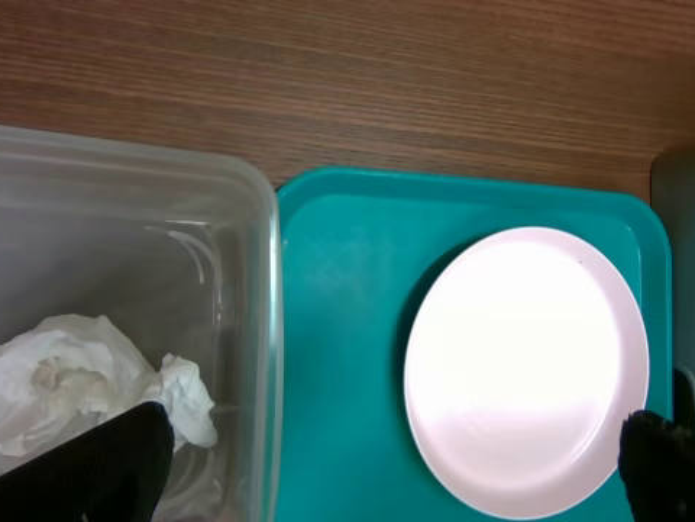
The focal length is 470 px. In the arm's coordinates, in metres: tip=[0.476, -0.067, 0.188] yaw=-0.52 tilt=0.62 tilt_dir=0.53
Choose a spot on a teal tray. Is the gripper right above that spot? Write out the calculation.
Teal tray: pixel (378, 225)
Spot straight below the gripper: (285, 342)
Gap right in the image ≈ 0.056 m
Gap up in the image ≈ 0.072 m
Image right, in the arm's axes = (cos(yaw), sin(yaw)) = (cos(-0.52), sin(-0.52)) = (0.868, -0.497)
Image up, in the arm's axes = (-sin(yaw), cos(yaw)) = (0.497, 0.868)
Move = gap right * image right + gap up * image up = 0.056 * (0.868, -0.497) + 0.072 * (0.497, 0.868) = (0.084, 0.035) m
New position = tip + move = (0.476, -0.067) + (0.084, 0.035) = (0.560, -0.032) m
Distance to move = sqrt(0.084^2 + 0.035^2) = 0.091 m
Lined up (within 0.02 m)? 0.091 >= 0.02, so no
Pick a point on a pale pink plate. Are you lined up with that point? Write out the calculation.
Pale pink plate: pixel (527, 374)
Spot straight below the gripper: (285, 342)
Gap right in the image ≈ 0.164 m
Gap up in the image ≈ -0.026 m
Image right, in the arm's axes = (cos(yaw), sin(yaw)) = (cos(-0.52), sin(-0.52)) = (0.868, -0.497)
Image up, in the arm's axes = (-sin(yaw), cos(yaw)) = (0.497, 0.868)
Move = gap right * image right + gap up * image up = 0.164 * (0.868, -0.497) + (-0.026) * (0.497, 0.868) = (0.129, -0.104) m
New position = tip + move = (0.476, -0.067) + (0.129, -0.104) = (0.605, -0.171) m
Distance to move = sqrt(0.129^2 + (-0.104)^2) = 0.166 m
Lined up (within 0.02 m)? 0.166 >= 0.02, so no
